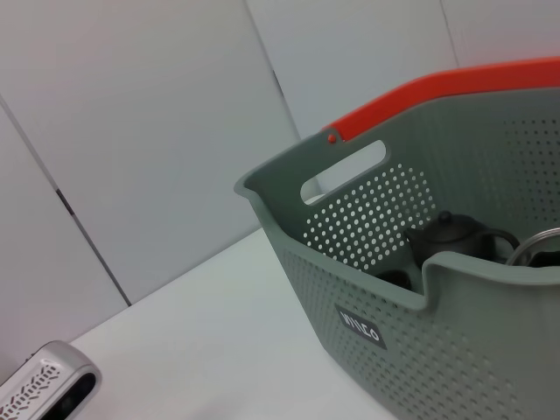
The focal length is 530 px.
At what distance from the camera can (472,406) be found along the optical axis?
305 mm

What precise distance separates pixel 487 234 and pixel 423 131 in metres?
0.129

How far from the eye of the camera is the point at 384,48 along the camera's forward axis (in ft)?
2.121

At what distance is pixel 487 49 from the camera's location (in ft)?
1.711

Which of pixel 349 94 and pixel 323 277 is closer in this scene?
pixel 323 277

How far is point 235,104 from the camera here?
34.38 inches

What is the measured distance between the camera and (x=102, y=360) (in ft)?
2.442

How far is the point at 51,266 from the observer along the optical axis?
2.679 ft

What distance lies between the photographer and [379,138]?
56.5cm

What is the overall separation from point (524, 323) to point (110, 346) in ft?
2.193

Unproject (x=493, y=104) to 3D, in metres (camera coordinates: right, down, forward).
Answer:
(0.197, -0.102, 0.508)

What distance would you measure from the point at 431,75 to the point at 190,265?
1.716 ft

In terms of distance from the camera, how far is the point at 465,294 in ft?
0.797

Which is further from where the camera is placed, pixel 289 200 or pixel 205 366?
pixel 205 366

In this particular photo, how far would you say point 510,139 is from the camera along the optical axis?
1.677 feet

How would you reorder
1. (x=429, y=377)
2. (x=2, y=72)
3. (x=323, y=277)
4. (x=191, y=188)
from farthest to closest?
(x=191, y=188)
(x=2, y=72)
(x=323, y=277)
(x=429, y=377)

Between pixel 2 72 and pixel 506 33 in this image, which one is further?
pixel 2 72

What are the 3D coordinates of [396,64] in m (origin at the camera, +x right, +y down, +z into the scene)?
(0.134, -0.178, 0.642)

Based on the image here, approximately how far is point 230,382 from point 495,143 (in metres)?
0.370

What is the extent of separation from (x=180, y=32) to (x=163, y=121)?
13.6 centimetres

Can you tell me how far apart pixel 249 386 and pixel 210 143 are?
44.1cm

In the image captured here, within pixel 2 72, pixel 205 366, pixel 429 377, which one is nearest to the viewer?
pixel 429 377

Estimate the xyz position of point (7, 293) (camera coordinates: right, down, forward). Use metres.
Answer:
(-0.416, 0.122, 0.801)
